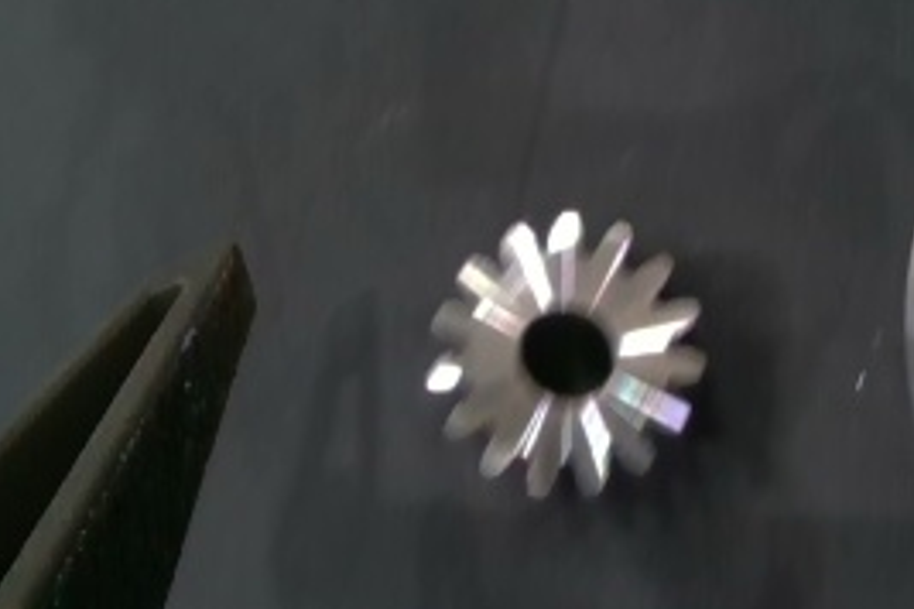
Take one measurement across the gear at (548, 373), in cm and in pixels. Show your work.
True size: about 3.8 cm
Edge pixels: (488, 440), (654, 258)
Size in the image = sqrt((654 - 488)^2 + (440 - 258)^2) = 246 px
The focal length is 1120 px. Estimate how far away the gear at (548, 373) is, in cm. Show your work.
Distance from the camera = focal length * true size / size in the image = 1120 * 3.8 / 246 = 17.3 cm
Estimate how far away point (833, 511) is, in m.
0.198
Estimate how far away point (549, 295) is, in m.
0.172
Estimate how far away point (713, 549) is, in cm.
19.8
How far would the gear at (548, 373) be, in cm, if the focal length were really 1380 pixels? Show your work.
Distance from the camera = focal length * true size / size in the image = 1380 * 3.8 / 246 = 21.3 cm
